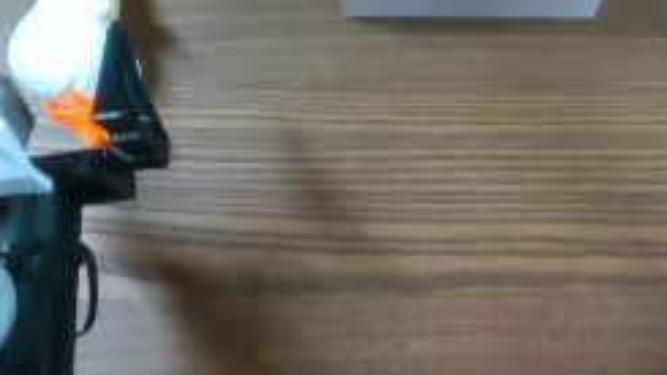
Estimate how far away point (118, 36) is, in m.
0.735
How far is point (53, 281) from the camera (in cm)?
67.3
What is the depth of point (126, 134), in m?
0.703
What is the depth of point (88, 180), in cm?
69.6
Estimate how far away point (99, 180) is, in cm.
69.7
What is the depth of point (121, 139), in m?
0.702
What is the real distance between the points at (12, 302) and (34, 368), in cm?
6.7
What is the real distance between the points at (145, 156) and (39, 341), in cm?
13.2
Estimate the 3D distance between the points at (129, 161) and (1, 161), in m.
0.076
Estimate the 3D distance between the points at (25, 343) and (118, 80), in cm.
15.6
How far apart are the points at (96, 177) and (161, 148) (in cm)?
4.9
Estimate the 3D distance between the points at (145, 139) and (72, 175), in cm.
4.5
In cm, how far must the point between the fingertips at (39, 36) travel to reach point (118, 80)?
8.1
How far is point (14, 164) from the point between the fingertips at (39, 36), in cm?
9.2
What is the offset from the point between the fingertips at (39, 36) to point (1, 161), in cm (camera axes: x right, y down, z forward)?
-0.1, 6.8, -6.3
